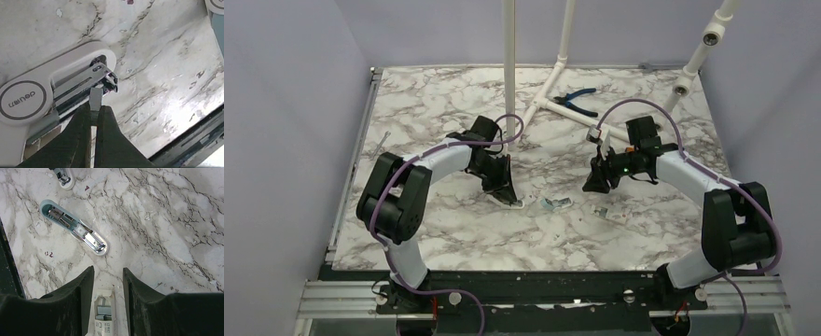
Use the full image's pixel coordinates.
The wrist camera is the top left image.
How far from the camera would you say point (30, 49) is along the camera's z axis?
14.2cm

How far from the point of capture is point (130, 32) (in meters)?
0.177

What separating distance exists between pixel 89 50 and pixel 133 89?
0.072 meters

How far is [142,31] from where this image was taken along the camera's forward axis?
0.183 meters

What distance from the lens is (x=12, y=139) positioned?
13.0 cm

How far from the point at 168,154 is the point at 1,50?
0.275 m

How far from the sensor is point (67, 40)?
152 mm

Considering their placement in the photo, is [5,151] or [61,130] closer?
[5,151]

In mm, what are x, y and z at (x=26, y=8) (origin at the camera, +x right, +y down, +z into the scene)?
(-34, -30, 126)

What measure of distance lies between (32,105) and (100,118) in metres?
0.032

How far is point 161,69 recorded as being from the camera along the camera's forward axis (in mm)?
226

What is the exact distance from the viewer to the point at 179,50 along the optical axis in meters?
0.224

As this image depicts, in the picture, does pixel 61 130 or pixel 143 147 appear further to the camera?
pixel 143 147

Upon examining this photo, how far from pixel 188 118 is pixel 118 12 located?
196 mm

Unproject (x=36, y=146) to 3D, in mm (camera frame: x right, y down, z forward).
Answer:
(-35, 29, 149)

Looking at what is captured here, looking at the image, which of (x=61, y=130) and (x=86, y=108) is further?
(x=61, y=130)

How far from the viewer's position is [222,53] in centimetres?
17.6
